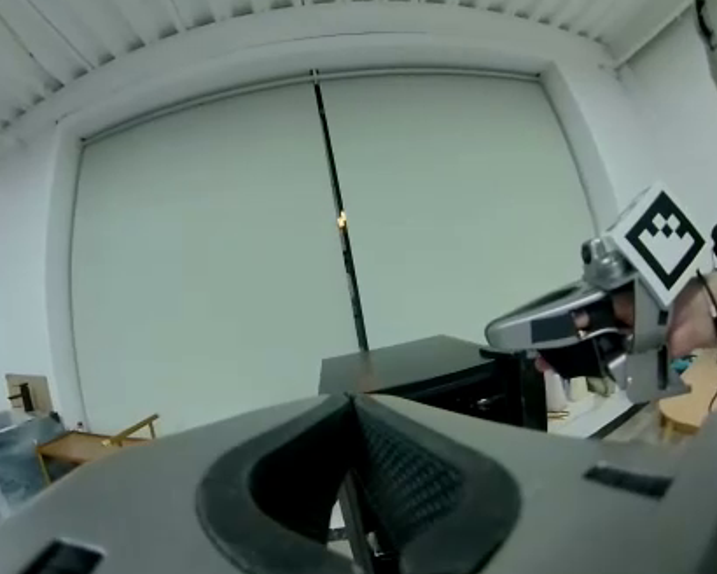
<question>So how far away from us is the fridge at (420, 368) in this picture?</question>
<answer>The camera sees the fridge at (420, 368) at a depth of 0.53 meters.</answer>
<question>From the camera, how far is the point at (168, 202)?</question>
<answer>The distance from the camera to the point at (168, 202) comes out to 1.29 meters.</answer>
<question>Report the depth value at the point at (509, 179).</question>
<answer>The point at (509, 179) is at a depth of 1.48 meters.</answer>
